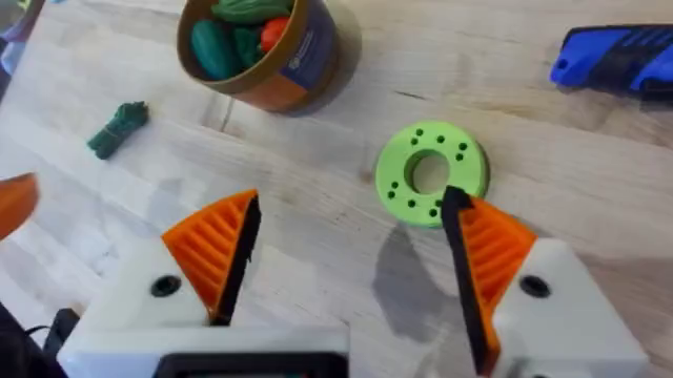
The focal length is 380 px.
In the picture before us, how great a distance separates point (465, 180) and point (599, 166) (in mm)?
92

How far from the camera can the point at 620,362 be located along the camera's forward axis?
9.9 centimetres

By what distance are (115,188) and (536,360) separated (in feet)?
1.818

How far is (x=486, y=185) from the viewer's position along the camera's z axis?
302 mm

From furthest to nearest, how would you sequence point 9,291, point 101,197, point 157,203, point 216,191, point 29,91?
point 29,91 > point 9,291 > point 101,197 > point 157,203 > point 216,191

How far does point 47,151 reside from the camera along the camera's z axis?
0.624 meters

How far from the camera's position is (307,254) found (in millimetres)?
366

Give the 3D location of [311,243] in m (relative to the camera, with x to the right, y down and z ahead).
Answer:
(-0.028, 0.057, 0.367)

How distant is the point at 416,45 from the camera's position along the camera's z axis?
1.178 feet

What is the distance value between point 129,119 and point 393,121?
363 mm

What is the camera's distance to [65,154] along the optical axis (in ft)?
1.957

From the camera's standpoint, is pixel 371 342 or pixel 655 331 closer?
pixel 655 331

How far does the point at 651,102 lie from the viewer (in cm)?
24.9

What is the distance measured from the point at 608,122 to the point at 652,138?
1.11 inches

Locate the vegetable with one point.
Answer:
(119,129)

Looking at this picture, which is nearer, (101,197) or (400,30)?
(400,30)

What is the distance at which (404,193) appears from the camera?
31.5 centimetres

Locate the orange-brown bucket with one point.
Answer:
(264, 47)

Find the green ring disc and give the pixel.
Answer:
(431, 173)

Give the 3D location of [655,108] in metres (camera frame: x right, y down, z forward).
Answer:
(0.218, -0.052, 0.266)
